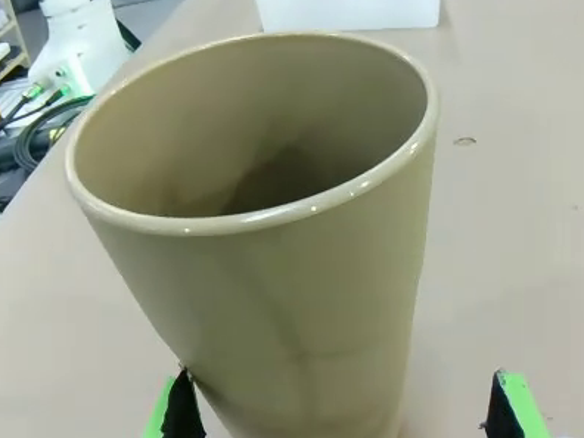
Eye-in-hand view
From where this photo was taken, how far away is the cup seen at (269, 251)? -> 8.8 centimetres or so.
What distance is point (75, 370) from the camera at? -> 26.4 centimetres.
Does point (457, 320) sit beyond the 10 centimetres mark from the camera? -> yes
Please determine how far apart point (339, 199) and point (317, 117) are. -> Just about 7.2 centimetres.
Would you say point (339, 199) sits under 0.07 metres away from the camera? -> no
